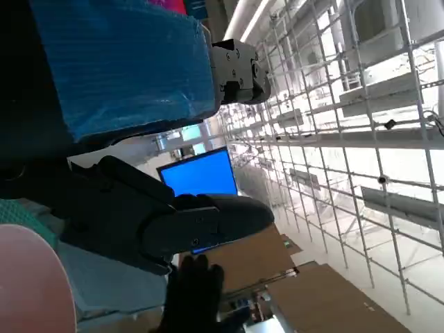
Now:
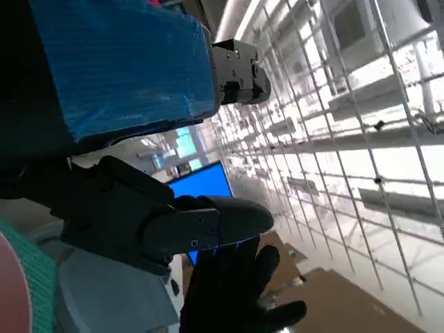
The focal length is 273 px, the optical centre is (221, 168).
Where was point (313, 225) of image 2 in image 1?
[312, 219]
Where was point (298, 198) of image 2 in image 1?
[299, 190]
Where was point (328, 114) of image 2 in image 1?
[338, 109]
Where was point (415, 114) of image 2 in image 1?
[428, 116]
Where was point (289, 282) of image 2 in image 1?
[282, 273]
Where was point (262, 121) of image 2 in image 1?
[270, 110]
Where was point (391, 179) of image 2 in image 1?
[395, 180]
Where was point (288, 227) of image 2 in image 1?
[287, 219]
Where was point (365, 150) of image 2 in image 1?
[373, 149]
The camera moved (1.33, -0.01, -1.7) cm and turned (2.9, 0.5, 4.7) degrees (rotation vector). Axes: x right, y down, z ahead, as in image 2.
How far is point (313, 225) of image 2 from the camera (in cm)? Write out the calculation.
Same point in image 1: (312, 219)
Lens distortion: small
Without the rotation = (312, 219) rotated by (-2.9, -0.5, -4.7) degrees = (315, 226)
Shift in x = 315 − 313 = 2 px, too small to triangulate
Estimated depth ≈ 472.2 cm
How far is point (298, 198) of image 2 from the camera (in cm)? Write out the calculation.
Same point in image 1: (299, 190)
Lens distortion: small
Without the rotation = (299, 190) rotated by (-2.9, -0.5, -4.7) degrees = (299, 197)
Shift in x = 299 − 298 = 1 px, too small to triangulate
Estimated depth ≈ 487.3 cm
